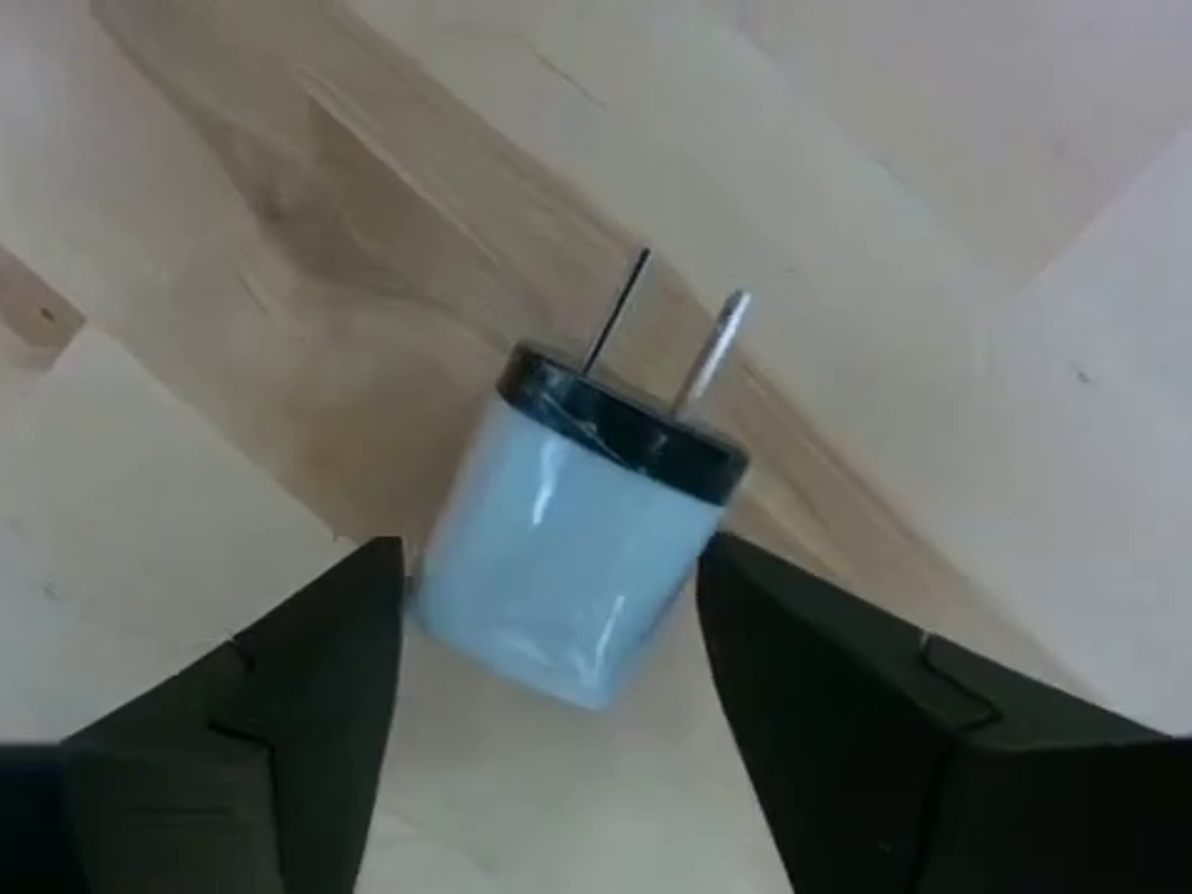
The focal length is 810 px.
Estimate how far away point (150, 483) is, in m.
0.129
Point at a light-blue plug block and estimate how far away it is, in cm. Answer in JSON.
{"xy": [572, 532], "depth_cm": 8.8}
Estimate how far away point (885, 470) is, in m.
0.125
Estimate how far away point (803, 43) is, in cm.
11.6
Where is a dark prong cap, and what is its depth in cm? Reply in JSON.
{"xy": [619, 420], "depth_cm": 8.6}
